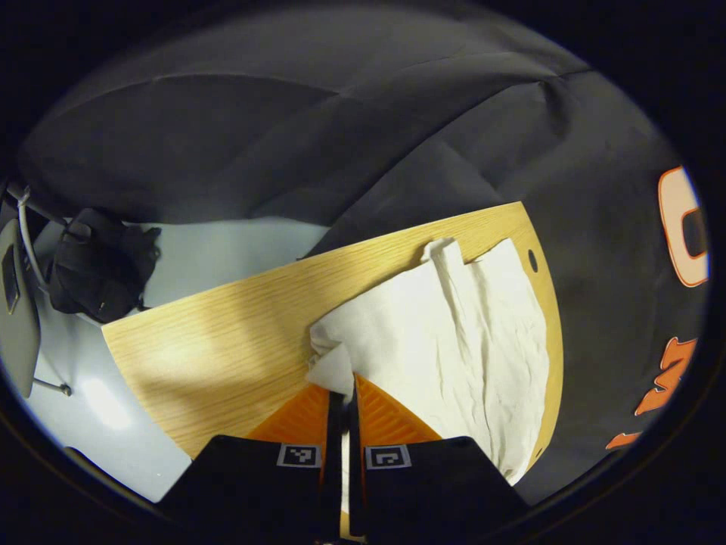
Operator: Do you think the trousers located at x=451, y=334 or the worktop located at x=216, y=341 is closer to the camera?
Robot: worktop
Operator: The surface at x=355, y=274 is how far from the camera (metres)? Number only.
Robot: 0.179
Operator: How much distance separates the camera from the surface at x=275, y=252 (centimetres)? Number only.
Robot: 82.6
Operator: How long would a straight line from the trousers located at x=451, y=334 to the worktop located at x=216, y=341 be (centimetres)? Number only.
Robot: 19.7
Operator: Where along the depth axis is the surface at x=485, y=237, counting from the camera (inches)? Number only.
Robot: 12.3
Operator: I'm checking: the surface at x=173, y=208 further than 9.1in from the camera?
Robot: yes
